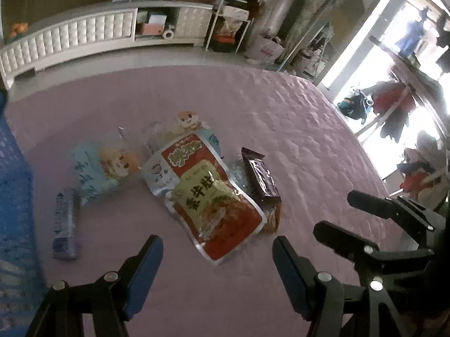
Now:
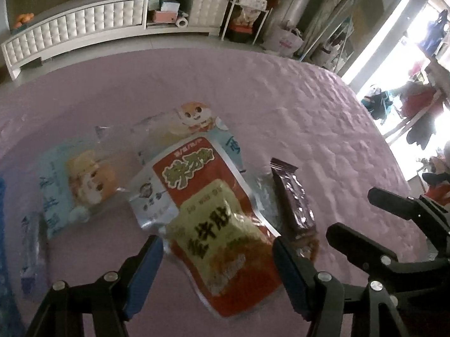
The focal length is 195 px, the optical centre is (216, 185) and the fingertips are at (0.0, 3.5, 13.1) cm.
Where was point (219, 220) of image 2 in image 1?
[206, 184]
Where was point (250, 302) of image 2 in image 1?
[232, 244]
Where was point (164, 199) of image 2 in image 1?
[169, 173]
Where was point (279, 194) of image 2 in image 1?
[248, 172]
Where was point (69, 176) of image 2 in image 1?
[101, 160]
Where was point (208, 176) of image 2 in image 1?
[198, 157]
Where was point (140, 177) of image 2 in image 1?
[151, 161]
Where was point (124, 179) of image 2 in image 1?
[141, 162]
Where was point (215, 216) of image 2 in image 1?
[203, 181]
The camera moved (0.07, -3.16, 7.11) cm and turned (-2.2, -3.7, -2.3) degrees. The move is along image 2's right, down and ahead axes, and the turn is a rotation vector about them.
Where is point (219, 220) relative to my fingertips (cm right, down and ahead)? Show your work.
Same point in image 1: (206, 184)
Lens distortion: small
Without the rotation = (206, 184) rotated by (2.2, 3.7, 2.3) degrees = (219, 176)
Shift in y = 176 − 220 = -44 px
Pixels from centre = 176 − 185 = -9 px
Depth = (focal length × move down − pixels from centre × move ahead) / shift = (195 × (-3.16) − (-9) × 7.11) / (-44) = (-616.2 − (-63.99)) / (-44) = -552.21 / (-44) = 12.6 cm
Right of the camera = (x − centre x) × depth / focal length = (219 − 216) × 12.6 / 195 = 0.2 cm
Down from the camera = (y − centre y) × depth / focal length = (220 − 185) × 12.6 / 195 = 2.3 cm
From the fingertips = (right, down, depth) − fingertips = (0.2, 2.3, 12.6) − (0.0, 3.5, 13.1) = (0.2, -1.2, -0.5) cm
Between the fingers? maybe
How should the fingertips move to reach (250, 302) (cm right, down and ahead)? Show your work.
Same point in image 1: (232, 244)
Lens distortion: too large to triangulate
Depth by eye ≈ 12.0 cm
Right of the camera ≈ 2.4 cm
Down from the camera ≈ 8.3 cm
From the fingertips = (right, down, depth) − fingertips = (2.4, 8.3, 12.0) − (0.0, 3.5, 13.1) = (2.4, 4.8, -1.1) cm
Between the fingers? no
